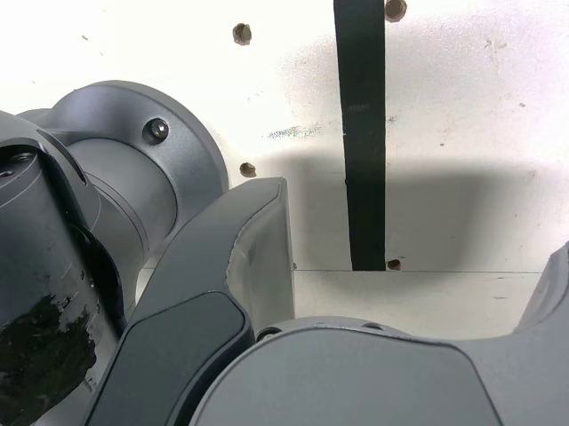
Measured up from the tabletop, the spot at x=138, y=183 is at 1.5 in.
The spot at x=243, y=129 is 0.0 in above the tabletop.
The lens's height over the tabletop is 6.5 in.
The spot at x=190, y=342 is 5.0 in above the tabletop.
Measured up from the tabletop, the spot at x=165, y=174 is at 0.8 in.
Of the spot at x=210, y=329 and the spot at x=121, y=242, the spot at x=121, y=242 is lower.
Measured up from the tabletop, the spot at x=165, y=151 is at 0.7 in.
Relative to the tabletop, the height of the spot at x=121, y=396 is 5.5 in.
